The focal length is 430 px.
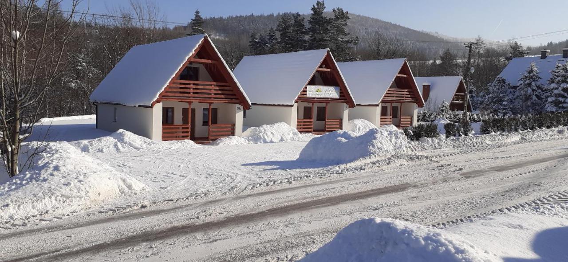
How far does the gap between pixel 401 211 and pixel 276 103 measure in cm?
1921

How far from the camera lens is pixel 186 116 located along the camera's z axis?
24.8 meters

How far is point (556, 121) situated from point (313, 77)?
17249mm

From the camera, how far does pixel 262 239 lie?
771cm

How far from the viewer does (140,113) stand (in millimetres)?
22344

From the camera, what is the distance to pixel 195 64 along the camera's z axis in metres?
24.6

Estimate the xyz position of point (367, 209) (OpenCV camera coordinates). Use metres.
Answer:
(1.90, 1.78, 9.85)

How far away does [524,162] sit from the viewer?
1698 cm

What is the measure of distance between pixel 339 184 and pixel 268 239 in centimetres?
503

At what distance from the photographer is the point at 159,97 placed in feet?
69.8

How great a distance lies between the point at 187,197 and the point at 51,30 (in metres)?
6.07

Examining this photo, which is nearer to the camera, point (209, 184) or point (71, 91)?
point (209, 184)

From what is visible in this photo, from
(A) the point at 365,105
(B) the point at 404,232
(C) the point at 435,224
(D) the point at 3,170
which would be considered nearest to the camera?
(B) the point at 404,232

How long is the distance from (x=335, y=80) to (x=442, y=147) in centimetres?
1192

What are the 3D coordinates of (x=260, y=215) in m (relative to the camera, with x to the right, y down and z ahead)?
(-0.49, 1.79, 9.16)

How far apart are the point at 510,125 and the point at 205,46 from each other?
1860cm

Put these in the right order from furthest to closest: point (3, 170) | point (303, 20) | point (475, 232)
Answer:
point (303, 20) > point (3, 170) > point (475, 232)

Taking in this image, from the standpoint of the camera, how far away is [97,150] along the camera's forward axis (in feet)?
59.1

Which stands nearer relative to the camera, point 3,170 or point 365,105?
point 3,170

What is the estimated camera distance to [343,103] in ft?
103

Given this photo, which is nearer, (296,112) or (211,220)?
(211,220)

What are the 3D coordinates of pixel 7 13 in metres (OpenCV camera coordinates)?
(-6.76, -2.86, 10.58)

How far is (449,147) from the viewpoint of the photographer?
2062 cm
